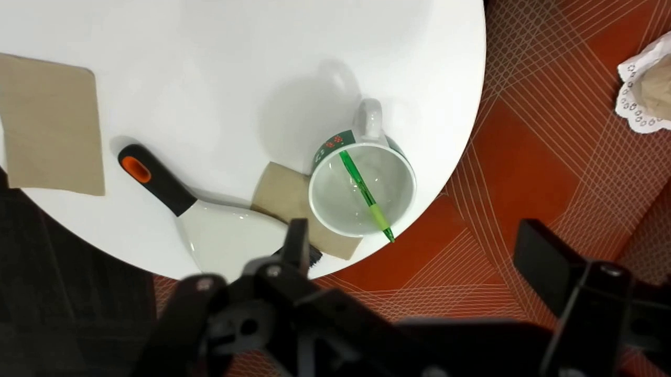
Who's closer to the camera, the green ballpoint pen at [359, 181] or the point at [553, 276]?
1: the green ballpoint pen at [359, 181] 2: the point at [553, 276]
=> 2
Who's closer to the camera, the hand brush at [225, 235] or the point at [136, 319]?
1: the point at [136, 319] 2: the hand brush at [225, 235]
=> 2
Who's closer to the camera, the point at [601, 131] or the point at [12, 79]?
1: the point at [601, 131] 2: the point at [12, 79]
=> 2
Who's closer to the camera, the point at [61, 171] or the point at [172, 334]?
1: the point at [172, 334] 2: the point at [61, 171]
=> 1
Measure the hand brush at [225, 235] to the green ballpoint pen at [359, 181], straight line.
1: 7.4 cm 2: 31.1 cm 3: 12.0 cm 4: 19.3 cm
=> 4
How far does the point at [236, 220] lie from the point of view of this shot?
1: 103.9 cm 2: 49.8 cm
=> 2
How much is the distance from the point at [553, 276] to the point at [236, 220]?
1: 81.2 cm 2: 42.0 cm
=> 2
